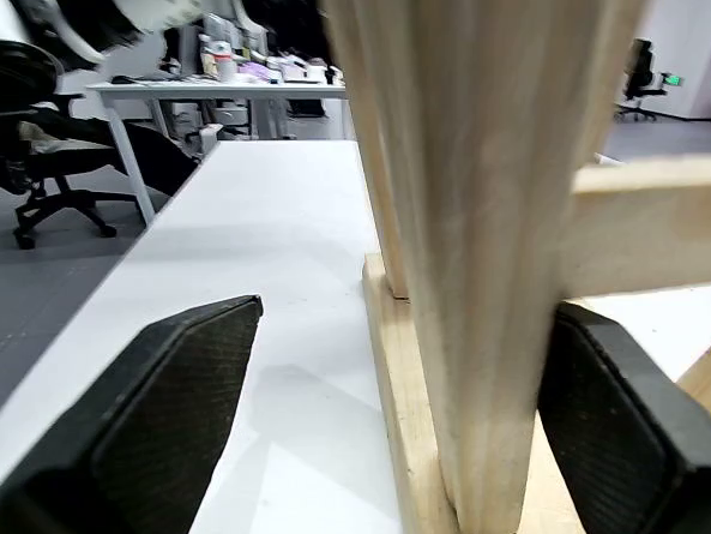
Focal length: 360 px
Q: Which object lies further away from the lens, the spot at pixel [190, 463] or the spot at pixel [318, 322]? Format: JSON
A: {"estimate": "spot at pixel [318, 322]"}
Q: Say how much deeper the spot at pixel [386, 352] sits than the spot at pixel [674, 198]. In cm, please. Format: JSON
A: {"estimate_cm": 13.3}
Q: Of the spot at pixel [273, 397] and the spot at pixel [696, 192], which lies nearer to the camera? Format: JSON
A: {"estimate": "spot at pixel [696, 192]"}
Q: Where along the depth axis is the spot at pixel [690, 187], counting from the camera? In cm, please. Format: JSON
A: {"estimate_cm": 5.8}
